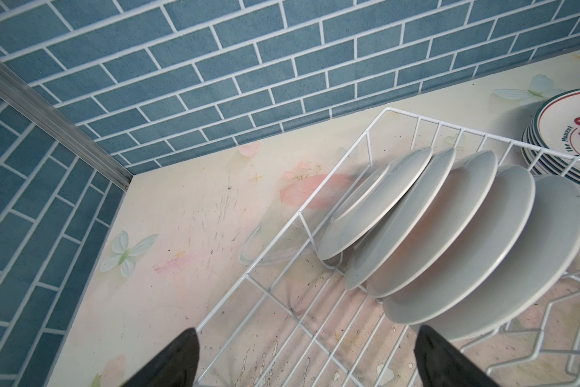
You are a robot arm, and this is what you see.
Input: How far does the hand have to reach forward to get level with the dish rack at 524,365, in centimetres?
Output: 7.5 cm
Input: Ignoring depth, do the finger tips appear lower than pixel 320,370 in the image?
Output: no
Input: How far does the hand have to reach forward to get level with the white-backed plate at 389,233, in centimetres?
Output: 9.7 cm
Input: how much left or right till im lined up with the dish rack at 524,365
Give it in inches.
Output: right by 9.3 in
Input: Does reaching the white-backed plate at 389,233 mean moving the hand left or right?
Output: right
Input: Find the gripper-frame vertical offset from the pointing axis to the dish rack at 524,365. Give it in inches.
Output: down by 6.1 in
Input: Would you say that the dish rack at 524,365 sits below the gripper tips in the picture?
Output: yes
